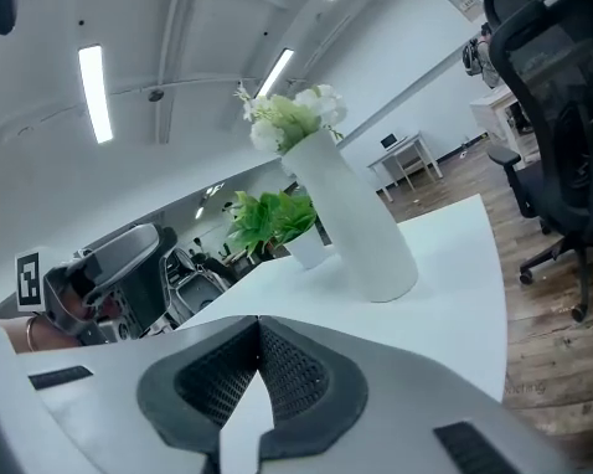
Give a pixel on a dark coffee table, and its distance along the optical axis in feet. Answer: The camera can't see the dark coffee table from here.
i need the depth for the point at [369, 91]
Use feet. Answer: I'd say 9.9 feet.
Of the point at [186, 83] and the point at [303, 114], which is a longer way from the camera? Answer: The point at [186, 83] is further away.
